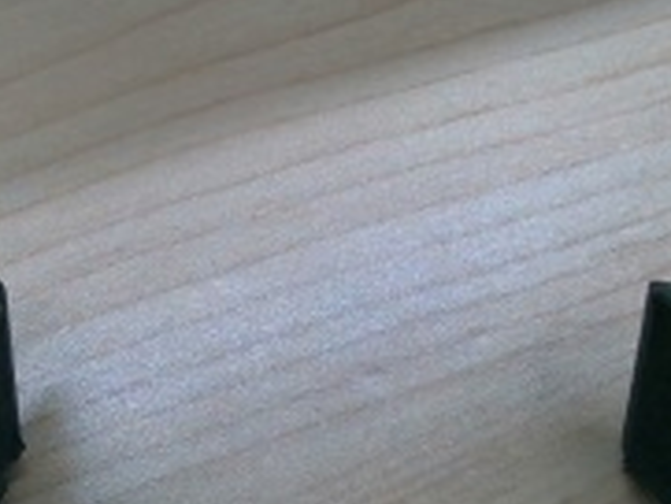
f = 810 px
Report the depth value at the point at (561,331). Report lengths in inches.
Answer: 4.5 inches
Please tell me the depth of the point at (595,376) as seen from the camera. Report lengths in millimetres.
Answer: 111 millimetres
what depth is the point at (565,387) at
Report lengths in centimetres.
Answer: 11.0 centimetres
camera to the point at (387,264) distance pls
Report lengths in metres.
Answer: 0.117 metres
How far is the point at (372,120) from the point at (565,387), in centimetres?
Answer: 5.0 centimetres
